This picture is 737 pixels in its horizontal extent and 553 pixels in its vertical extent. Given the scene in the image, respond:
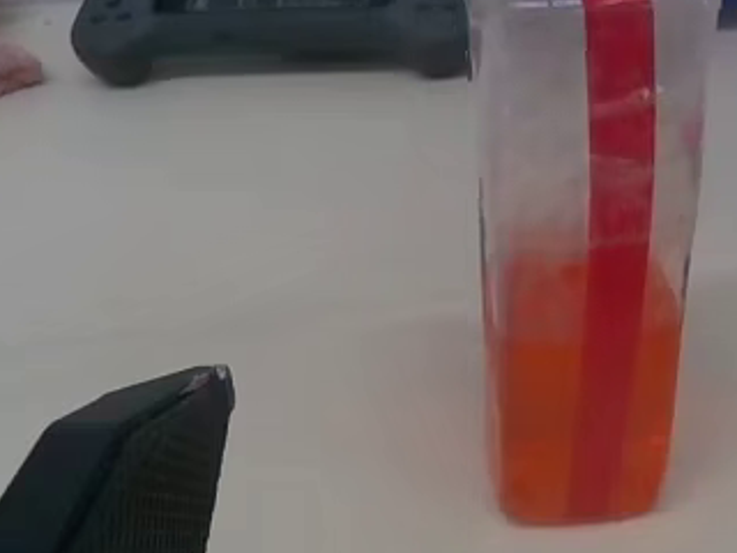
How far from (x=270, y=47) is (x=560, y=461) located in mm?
330

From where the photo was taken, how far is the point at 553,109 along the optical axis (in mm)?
160

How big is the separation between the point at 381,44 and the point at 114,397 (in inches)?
15.51

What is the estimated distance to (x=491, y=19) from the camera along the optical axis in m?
0.156

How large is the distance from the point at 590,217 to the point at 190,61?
15.13 inches

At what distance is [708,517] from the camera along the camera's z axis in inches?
8.37

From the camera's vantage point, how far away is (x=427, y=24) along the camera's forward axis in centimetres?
45.1

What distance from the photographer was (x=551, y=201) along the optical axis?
17.0 centimetres

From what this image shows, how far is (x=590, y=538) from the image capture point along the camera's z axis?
213mm

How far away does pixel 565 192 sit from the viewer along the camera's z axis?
168mm

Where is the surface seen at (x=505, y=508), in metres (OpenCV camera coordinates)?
(0.034, 0.056, 0.219)

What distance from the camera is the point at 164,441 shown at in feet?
0.281

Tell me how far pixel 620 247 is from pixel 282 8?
1.122ft

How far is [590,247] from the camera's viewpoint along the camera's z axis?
0.570 feet

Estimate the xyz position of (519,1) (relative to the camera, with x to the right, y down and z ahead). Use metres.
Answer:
(0.025, -0.046, 0.152)

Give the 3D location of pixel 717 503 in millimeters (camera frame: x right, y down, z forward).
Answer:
(86, 56, 216)

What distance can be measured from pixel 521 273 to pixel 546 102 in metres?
0.036
